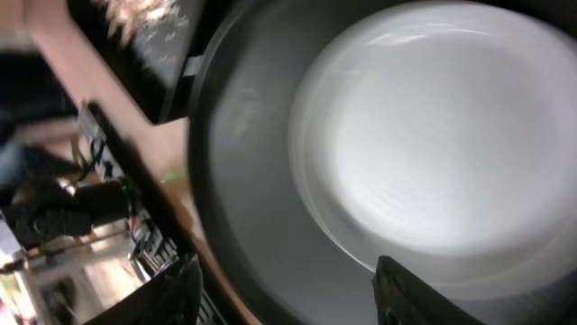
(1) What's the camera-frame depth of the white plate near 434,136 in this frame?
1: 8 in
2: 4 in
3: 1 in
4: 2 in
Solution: 1
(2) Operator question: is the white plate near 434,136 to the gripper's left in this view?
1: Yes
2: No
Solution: 2
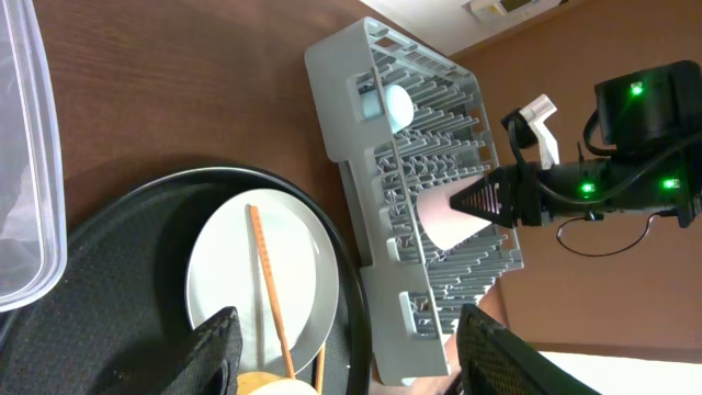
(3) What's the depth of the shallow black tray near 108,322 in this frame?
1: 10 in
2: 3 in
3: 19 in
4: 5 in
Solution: 1
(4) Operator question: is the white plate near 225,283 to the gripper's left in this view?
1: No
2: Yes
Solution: 2
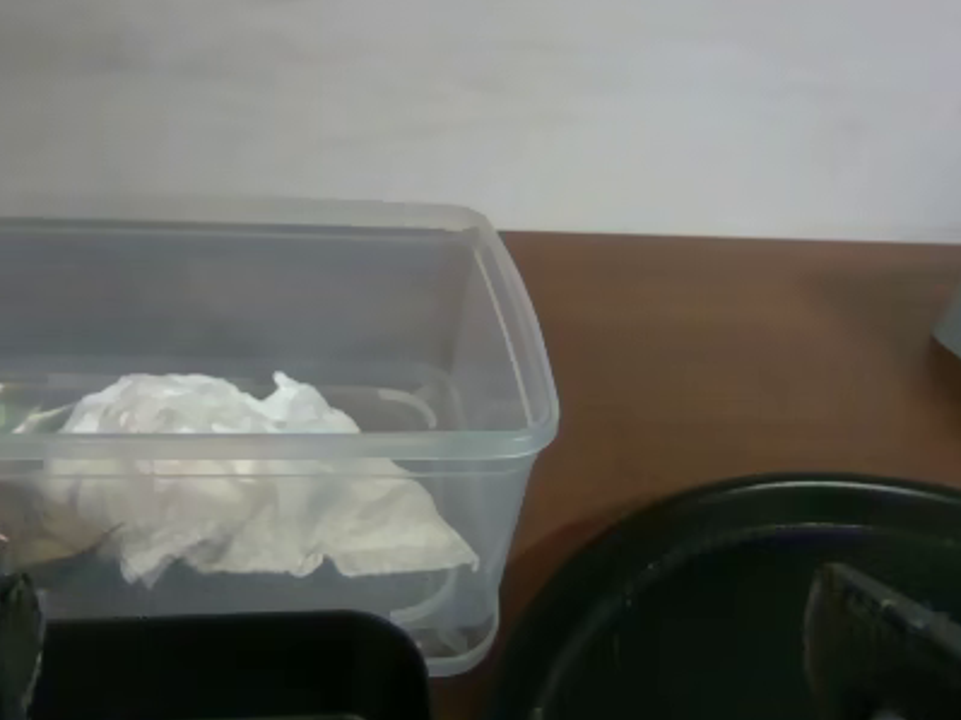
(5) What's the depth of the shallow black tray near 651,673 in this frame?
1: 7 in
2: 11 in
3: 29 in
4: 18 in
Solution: 2
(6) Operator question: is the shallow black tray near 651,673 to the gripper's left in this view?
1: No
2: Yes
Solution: 1
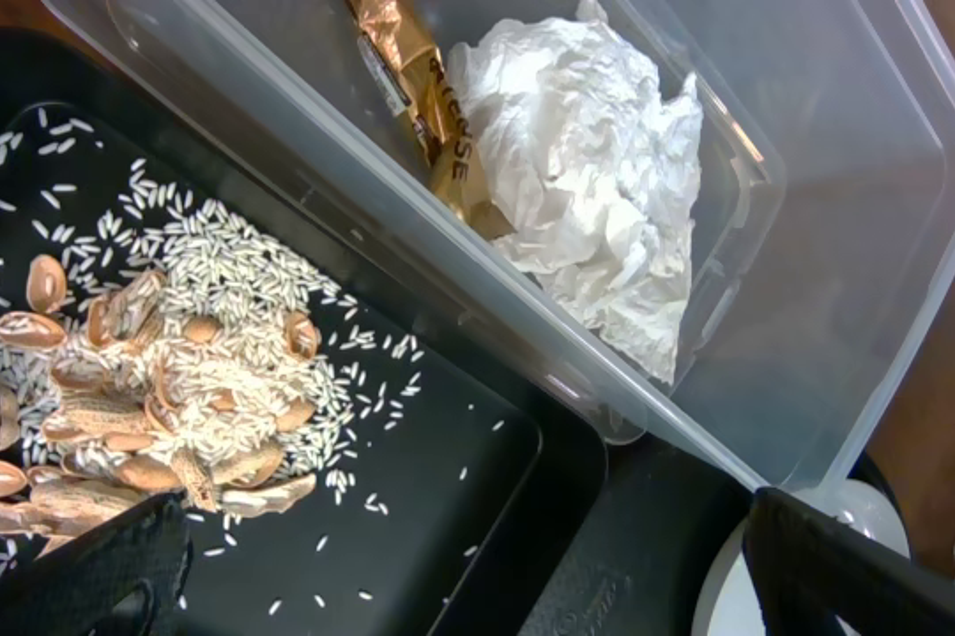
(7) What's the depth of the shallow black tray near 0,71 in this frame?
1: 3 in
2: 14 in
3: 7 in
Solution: 3
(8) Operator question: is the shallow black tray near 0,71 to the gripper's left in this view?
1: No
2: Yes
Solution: 2
